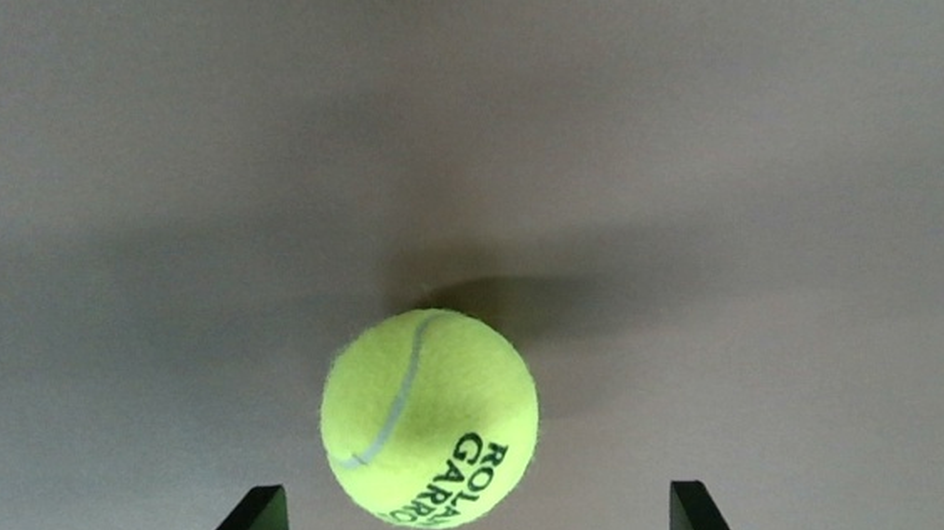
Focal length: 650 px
The photo places the tennis ball at column 430, row 396 at a depth of 17.4 cm.
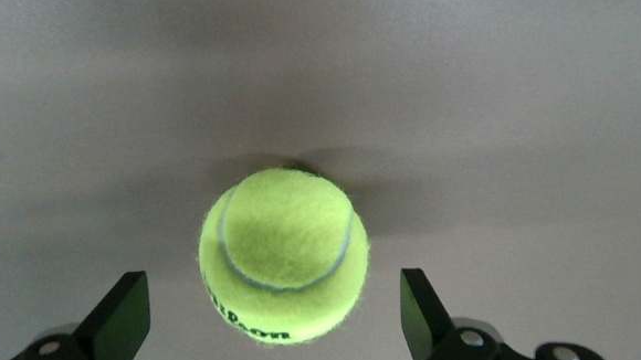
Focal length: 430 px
The photo places the yellow-green tennis ball at column 284, row 252 at a depth of 14.8 cm.
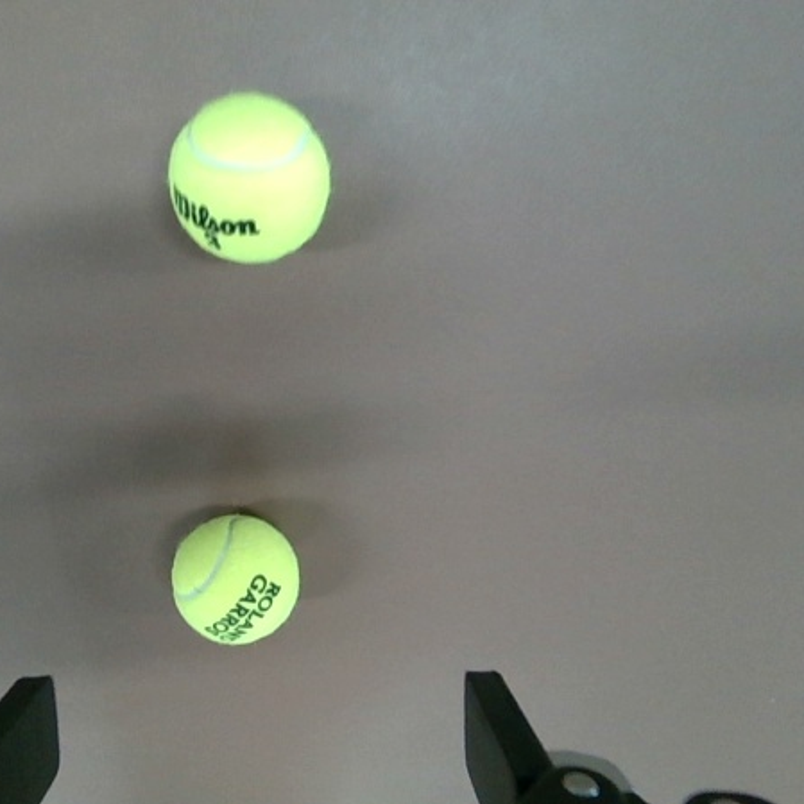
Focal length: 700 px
The photo places the tennis ball at column 249, row 169 at a depth of 26.5 cm.
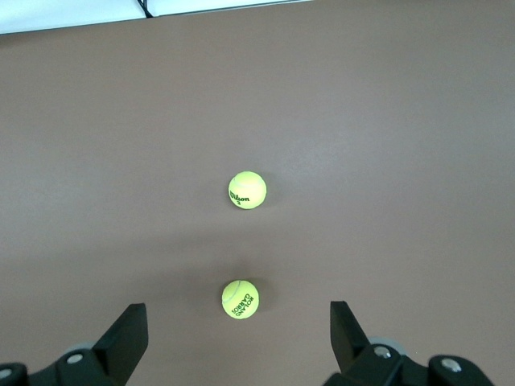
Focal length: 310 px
The photo places the yellow-green tennis ball at column 247, row 186 at a depth of 53.8 cm.
